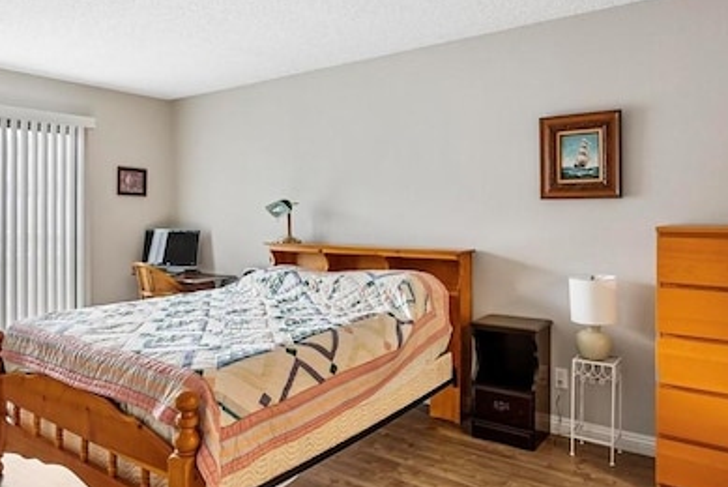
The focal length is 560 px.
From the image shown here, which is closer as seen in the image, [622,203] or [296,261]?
[622,203]

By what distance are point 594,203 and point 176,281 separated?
3.21 metres

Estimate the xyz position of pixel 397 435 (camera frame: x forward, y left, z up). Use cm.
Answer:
(360, -19, -117)

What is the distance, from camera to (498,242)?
3.87 m

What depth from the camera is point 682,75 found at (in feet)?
10.7

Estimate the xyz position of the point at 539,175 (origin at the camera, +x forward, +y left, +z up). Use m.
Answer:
(3.69, -1.09, 0.44)

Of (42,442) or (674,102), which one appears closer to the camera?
(42,442)

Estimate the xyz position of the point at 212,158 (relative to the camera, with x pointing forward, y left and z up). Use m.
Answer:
(5.40, 1.51, 0.84)

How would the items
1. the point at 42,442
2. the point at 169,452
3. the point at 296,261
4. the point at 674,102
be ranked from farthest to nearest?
the point at 296,261, the point at 674,102, the point at 42,442, the point at 169,452

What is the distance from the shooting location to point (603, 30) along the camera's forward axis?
346 cm

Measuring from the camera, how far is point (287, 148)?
4.86m

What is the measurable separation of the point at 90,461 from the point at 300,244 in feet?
7.96

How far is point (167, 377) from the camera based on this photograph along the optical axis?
2.10 metres

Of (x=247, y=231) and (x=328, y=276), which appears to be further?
(x=247, y=231)

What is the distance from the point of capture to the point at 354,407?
2794 millimetres

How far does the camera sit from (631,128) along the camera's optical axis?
341cm

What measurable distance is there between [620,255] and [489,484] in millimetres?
1495

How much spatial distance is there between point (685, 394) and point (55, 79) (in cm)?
503

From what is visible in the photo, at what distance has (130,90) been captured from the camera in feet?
17.0

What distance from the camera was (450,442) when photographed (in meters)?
3.51

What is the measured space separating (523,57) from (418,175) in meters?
1.04

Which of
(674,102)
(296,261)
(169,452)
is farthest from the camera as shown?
(296,261)

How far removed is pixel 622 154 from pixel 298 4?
2.06 metres
